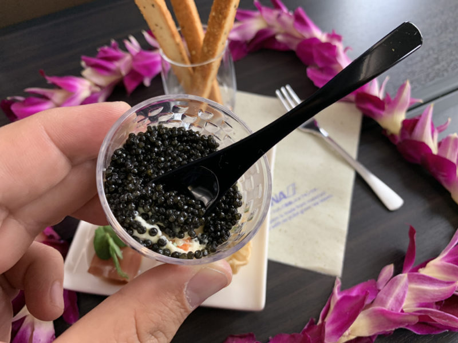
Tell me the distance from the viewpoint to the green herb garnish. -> 0.272 meters
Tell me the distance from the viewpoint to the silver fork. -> 0.307 meters
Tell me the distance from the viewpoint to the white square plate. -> 0.267 meters
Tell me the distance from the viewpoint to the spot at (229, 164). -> 0.228 meters
